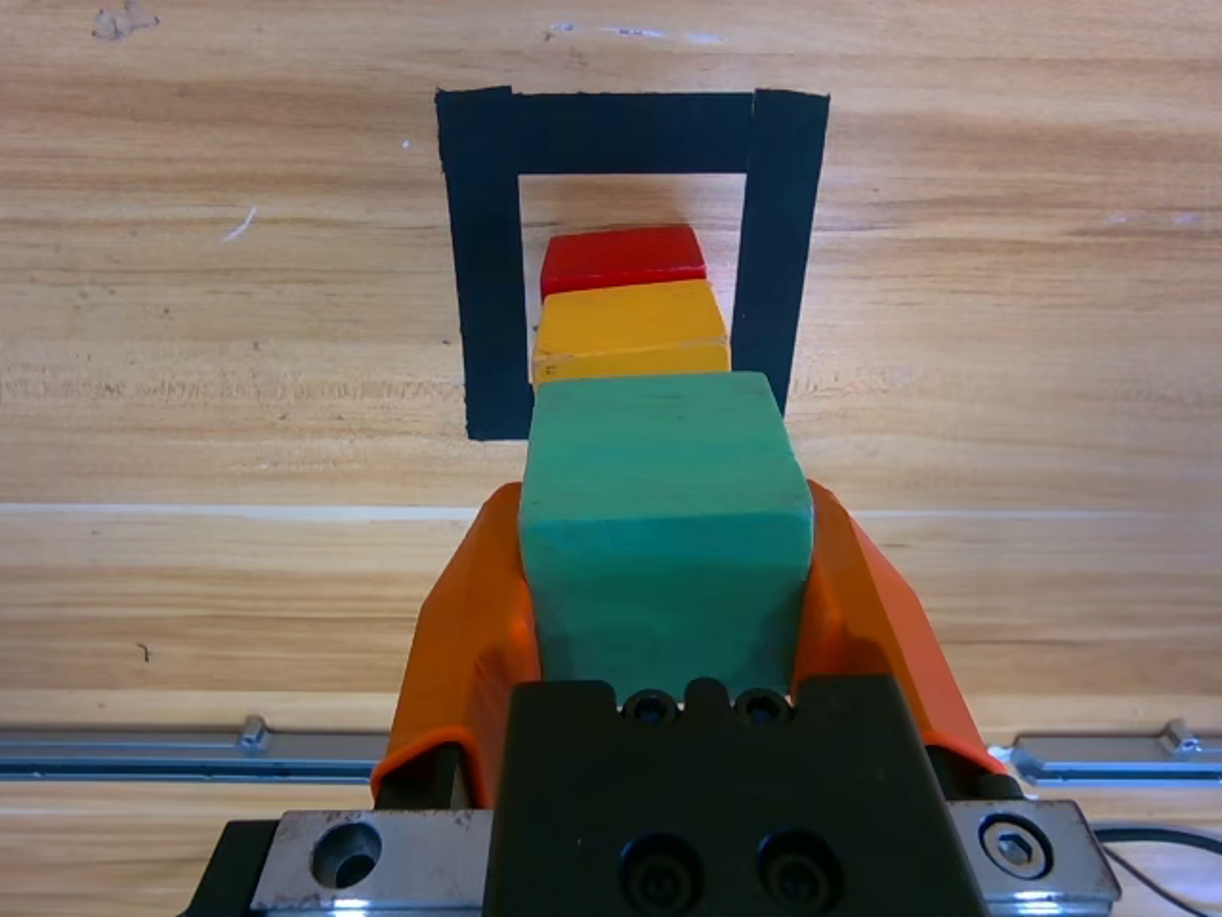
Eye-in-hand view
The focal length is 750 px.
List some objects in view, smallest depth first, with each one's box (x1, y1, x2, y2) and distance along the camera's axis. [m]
- yellow block: [533, 279, 729, 388], 0.154 m
- red block: [540, 225, 706, 298], 0.189 m
- metal rail: [0, 716, 388, 783], 0.308 m
- metal rail: [1001, 720, 1222, 789], 0.310 m

